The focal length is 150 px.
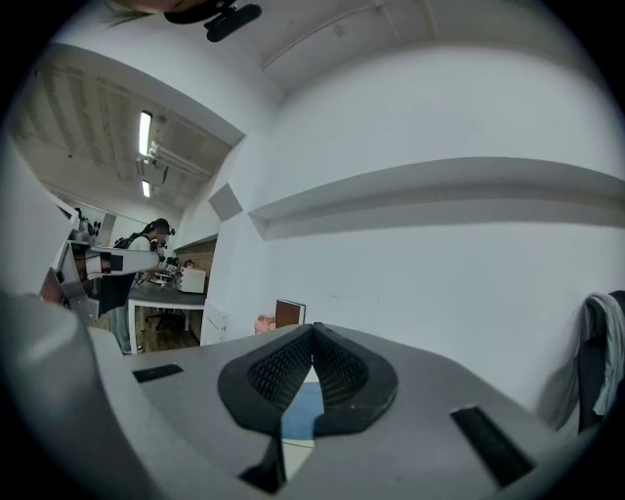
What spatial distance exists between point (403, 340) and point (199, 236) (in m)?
2.32

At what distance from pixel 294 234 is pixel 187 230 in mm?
3131

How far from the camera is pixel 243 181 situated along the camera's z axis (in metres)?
0.86

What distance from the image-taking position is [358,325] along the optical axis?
1.688ft

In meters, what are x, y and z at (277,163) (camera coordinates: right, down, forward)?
(-0.218, -0.535, 0.824)

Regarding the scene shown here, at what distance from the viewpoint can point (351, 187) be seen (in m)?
0.55

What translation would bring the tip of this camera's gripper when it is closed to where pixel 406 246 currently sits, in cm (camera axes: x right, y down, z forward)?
(34.3, -6.5, 37.2)

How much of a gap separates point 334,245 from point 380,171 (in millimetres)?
352

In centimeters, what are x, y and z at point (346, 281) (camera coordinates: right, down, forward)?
(13.4, 12.9, 58.4)

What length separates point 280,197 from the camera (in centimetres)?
70.2

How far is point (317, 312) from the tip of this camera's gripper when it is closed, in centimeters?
56.7

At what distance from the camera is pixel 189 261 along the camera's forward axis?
2.07m

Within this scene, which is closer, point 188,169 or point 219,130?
point 219,130

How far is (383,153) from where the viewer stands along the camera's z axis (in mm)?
433

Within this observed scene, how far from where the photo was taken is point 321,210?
739mm

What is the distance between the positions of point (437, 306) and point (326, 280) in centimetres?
43.4

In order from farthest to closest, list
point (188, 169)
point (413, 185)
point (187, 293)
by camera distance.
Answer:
point (188, 169) → point (187, 293) → point (413, 185)

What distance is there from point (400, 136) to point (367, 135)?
138 millimetres

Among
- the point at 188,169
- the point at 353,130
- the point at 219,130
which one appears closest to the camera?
the point at 353,130

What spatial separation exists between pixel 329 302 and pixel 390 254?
1.024 ft

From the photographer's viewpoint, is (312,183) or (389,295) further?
(312,183)

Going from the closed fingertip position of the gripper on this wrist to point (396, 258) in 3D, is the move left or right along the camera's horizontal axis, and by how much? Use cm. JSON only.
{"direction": "right", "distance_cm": 30.9}

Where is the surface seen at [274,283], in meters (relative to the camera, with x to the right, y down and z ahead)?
(-0.218, 0.193, 0.818)

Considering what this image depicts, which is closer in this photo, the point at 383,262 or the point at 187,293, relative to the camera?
the point at 383,262

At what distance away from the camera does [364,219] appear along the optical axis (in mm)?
596

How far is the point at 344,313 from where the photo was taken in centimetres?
55.8

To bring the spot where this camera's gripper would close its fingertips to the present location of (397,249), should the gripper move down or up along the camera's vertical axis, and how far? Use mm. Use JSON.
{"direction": "up", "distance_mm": 55}
